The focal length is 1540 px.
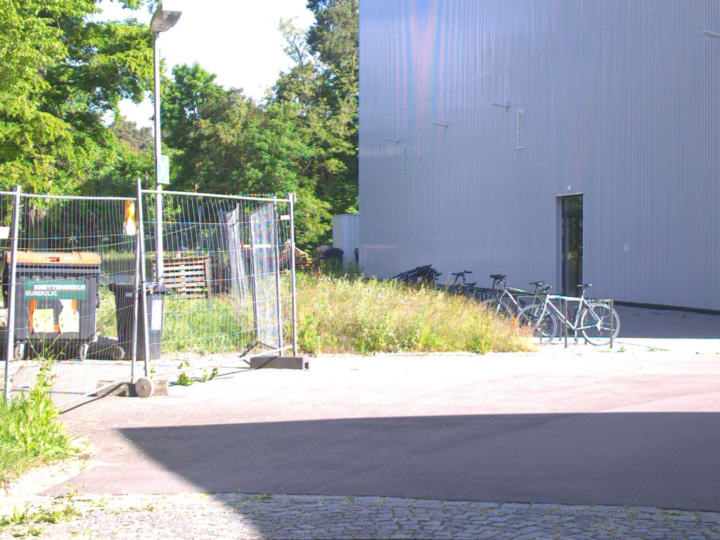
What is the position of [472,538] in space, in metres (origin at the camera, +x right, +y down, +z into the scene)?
(0.57, 1.37, 7.88)

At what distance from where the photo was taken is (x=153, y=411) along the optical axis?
13890 millimetres

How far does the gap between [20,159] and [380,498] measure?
49.5 metres

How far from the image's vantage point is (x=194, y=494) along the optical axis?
9.34 m

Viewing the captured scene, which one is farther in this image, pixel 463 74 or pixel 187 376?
pixel 463 74

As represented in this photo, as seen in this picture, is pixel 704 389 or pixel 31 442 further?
pixel 704 389

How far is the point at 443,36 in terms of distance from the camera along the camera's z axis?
59108mm

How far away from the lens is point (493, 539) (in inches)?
307

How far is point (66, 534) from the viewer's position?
8106 mm

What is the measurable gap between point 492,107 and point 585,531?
4478 cm

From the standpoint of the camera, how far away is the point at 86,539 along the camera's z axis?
26.1ft

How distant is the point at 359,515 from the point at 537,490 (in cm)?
129

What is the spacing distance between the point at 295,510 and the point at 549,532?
1.44 meters

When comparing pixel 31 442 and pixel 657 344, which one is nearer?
pixel 31 442

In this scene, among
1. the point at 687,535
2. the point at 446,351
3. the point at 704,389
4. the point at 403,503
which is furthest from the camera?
the point at 446,351

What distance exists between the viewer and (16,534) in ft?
26.8

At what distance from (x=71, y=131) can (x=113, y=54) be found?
3.94 m

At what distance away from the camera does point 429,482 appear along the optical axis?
9.48 meters

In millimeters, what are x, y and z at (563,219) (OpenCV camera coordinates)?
(5916, -1455, 44889)

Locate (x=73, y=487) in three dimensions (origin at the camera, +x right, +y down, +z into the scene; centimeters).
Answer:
(-181, 136, 973)

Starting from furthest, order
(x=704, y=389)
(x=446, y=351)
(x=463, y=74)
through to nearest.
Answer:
(x=463, y=74) → (x=446, y=351) → (x=704, y=389)

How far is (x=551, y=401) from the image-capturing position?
14.5 meters

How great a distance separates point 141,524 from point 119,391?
274 inches
